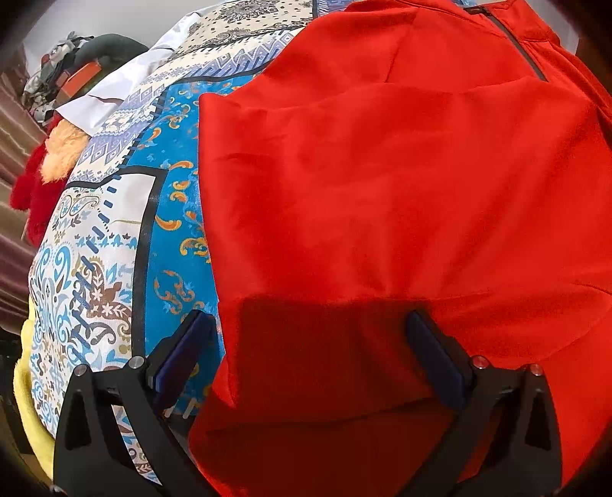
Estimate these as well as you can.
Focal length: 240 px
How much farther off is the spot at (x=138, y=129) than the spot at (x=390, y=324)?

42 mm

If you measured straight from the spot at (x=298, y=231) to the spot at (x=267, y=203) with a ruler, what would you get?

23 mm

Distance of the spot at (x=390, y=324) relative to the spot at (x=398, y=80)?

150 mm

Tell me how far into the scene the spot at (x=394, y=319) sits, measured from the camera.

102 mm

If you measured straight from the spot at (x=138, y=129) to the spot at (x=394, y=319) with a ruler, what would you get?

233 mm

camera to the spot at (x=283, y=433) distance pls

86 mm

